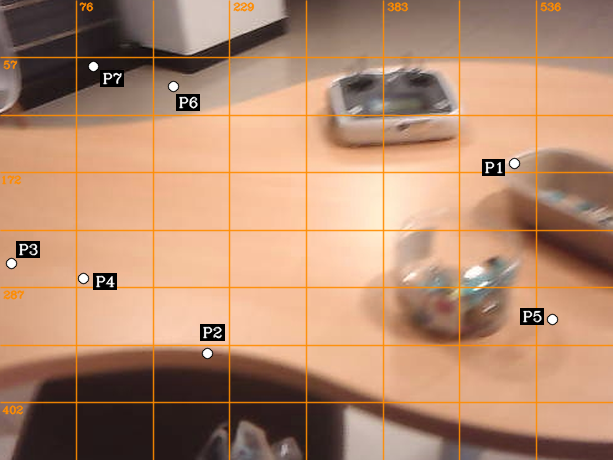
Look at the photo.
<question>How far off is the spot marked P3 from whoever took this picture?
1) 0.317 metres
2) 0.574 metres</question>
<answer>2) 0.574 metres</answer>
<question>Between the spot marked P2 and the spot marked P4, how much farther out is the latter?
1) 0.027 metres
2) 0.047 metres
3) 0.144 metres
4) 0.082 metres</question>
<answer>4) 0.082 metres</answer>
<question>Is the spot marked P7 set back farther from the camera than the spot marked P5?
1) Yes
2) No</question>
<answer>1) Yes</answer>
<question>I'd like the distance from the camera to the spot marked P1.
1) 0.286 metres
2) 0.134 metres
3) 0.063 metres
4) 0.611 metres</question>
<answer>4) 0.611 metres</answer>
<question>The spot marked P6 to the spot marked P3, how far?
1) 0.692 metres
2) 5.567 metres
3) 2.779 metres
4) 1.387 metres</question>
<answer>3) 2.779 metres</answer>
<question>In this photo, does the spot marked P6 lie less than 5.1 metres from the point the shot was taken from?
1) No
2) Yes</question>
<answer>2) Yes</answer>
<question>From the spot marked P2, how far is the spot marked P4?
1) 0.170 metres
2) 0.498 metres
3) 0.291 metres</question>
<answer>1) 0.170 metres</answer>
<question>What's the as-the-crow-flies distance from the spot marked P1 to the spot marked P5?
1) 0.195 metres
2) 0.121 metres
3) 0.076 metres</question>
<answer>1) 0.195 metres</answer>
